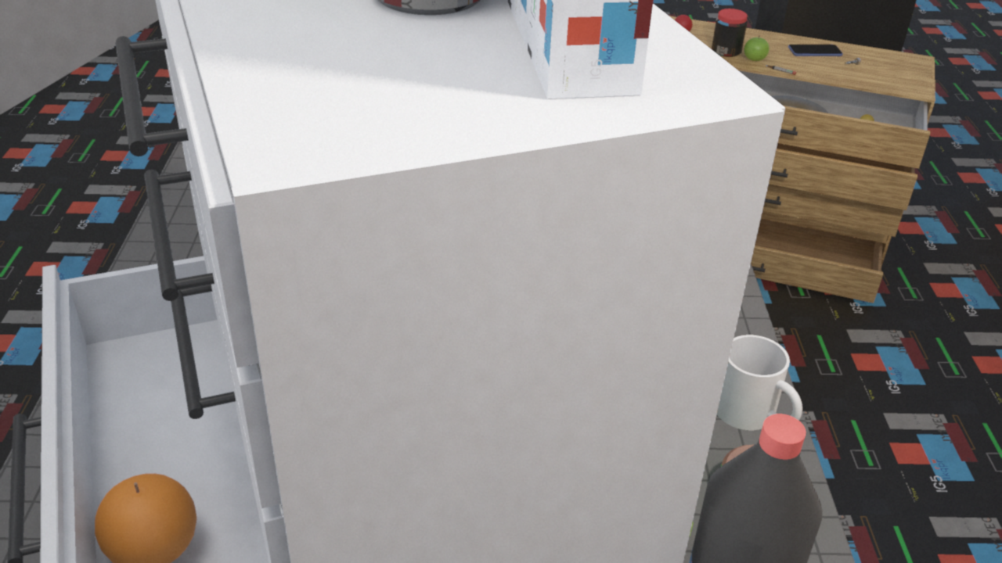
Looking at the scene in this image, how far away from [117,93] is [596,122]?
11.844ft

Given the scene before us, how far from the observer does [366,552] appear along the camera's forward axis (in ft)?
2.06

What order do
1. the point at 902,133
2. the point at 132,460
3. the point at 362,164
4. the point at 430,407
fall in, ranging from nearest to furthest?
1. the point at 362,164
2. the point at 430,407
3. the point at 132,460
4. the point at 902,133

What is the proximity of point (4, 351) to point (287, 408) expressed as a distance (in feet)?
7.66

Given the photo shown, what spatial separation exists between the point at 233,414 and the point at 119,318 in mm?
181

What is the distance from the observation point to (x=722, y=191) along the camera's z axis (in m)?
0.55

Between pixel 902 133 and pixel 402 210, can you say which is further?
pixel 902 133

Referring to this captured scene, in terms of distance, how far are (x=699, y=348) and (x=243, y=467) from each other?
48.1cm

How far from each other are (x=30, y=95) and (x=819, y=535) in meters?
3.53

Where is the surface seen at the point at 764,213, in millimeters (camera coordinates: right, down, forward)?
(784, -204, 2931)

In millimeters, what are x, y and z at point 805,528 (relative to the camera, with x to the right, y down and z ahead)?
(225, 182, 726)

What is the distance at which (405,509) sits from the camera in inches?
24.32

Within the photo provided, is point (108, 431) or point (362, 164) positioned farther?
point (108, 431)

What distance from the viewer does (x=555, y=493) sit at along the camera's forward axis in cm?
66.2

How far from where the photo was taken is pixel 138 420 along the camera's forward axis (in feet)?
3.14

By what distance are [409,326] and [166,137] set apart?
21.1cm

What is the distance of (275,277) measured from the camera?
483 mm

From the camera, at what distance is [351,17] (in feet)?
2.04

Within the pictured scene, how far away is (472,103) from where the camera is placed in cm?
53.2

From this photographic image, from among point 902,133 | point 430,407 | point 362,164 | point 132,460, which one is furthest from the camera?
point 902,133

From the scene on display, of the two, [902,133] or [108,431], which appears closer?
[108,431]

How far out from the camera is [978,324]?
108.66 inches

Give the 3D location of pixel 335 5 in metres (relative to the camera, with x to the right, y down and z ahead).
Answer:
(-0.107, -0.180, 0.639)
